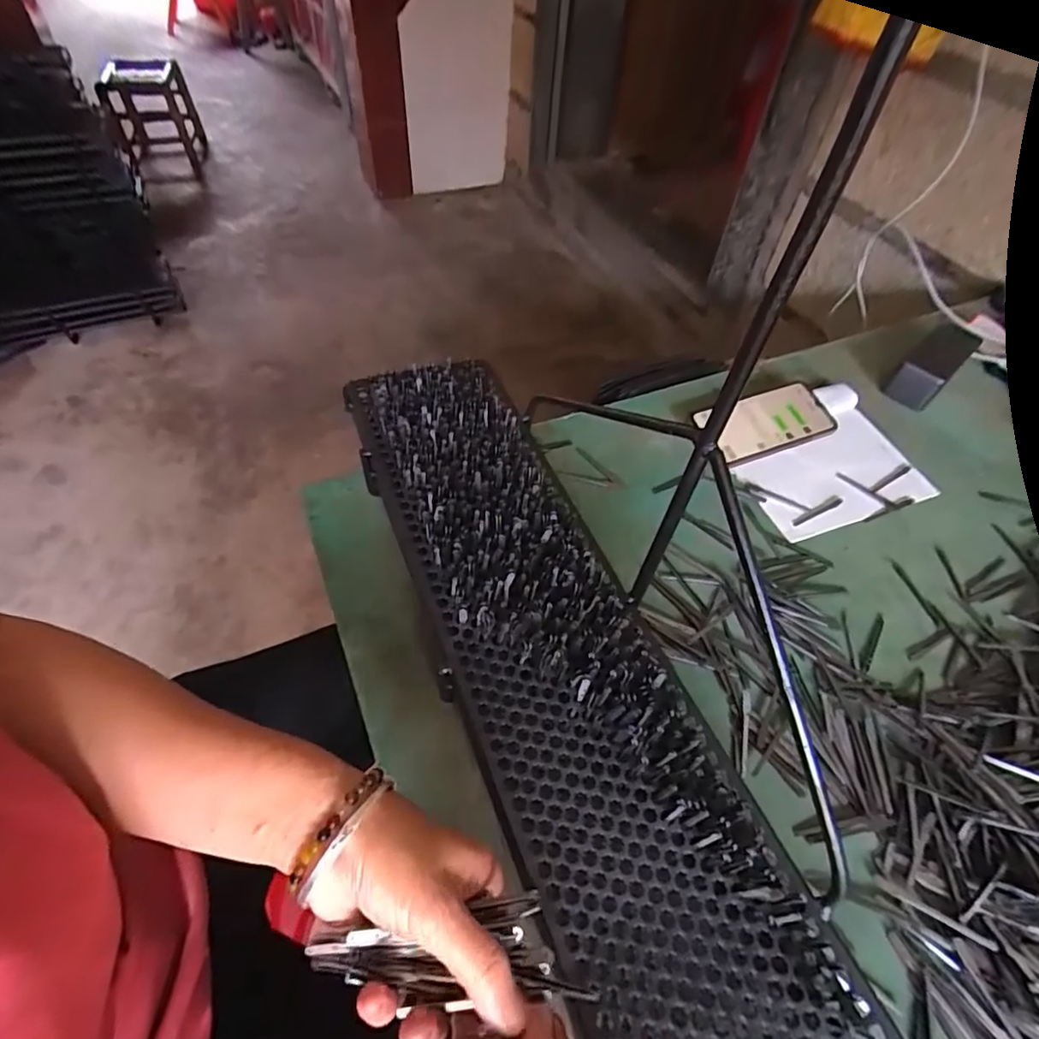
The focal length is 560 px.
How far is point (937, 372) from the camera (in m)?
0.665
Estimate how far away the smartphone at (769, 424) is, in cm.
61.9
